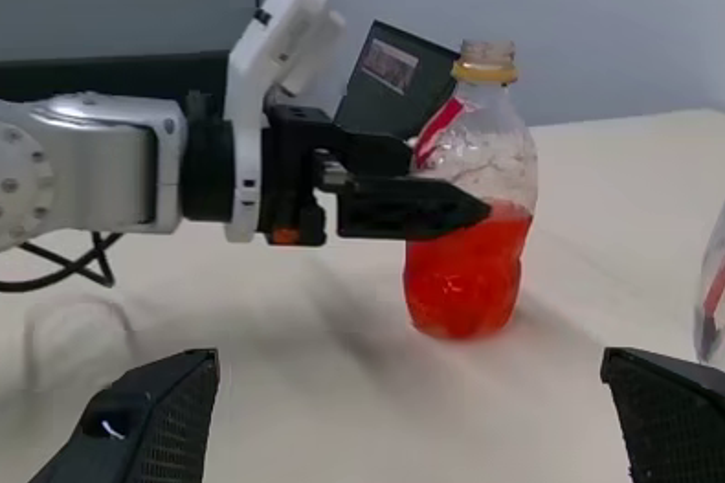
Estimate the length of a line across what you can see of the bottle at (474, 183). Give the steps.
Actual span ≈ 15.7 cm
Endpoints: (462, 339), (486, 43)
Span in the image = √((486 - 462)² + (339 - 43)²) = 297 px
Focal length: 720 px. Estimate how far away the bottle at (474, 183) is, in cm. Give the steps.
Depth = focal length · actual span / span in the image = 720 · 15.7 / 297 = 38.1 cm
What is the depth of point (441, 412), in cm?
33.5
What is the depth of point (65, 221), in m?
0.311
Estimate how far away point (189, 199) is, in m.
0.329
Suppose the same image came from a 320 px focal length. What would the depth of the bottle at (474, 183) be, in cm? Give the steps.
Depth = focal length · actual span / span in the image = 320 · 15.7 / 297 = 16.9 cm
